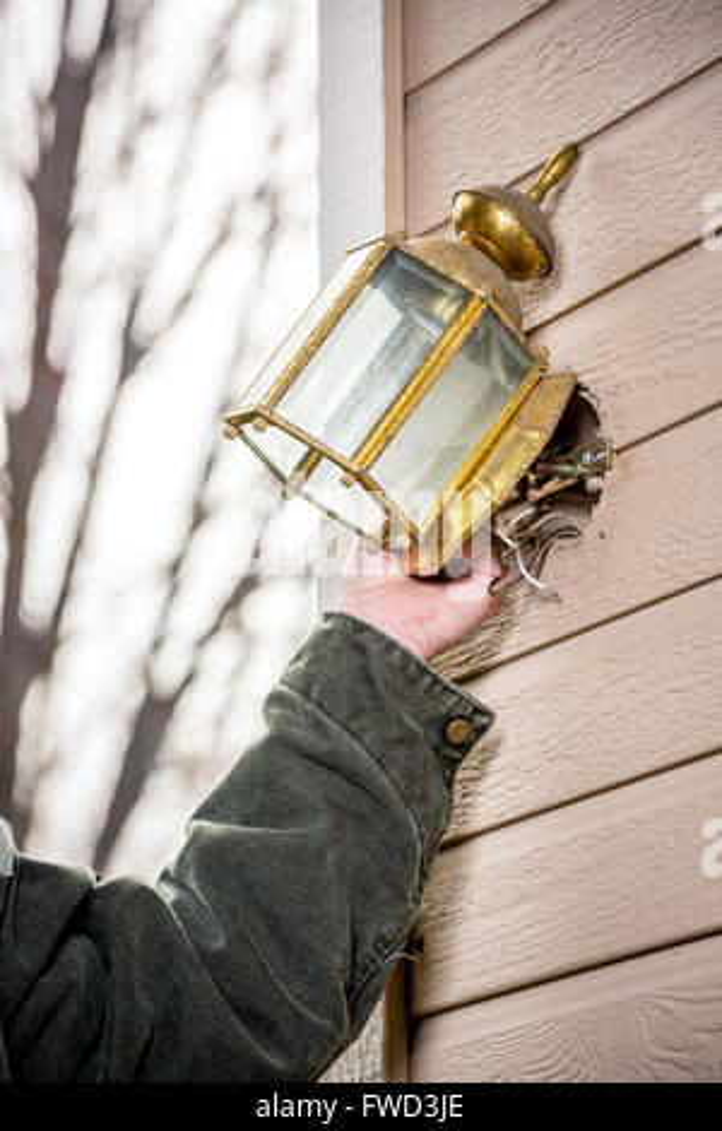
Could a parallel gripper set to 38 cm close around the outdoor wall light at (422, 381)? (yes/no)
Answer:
yes
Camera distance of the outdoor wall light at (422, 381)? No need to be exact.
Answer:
55 in
